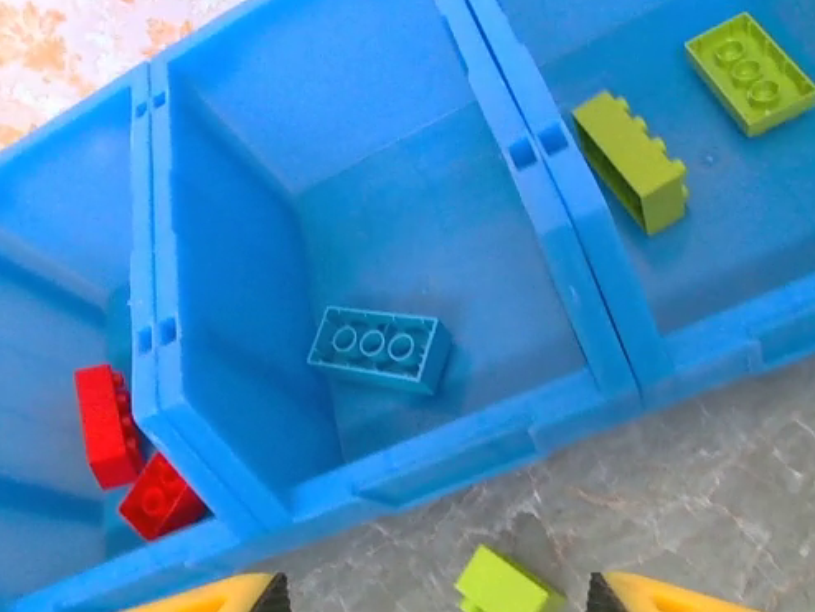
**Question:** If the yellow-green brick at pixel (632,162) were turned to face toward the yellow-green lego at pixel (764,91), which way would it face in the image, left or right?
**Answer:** Right

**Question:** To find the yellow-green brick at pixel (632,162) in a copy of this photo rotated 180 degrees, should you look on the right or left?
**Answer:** Left

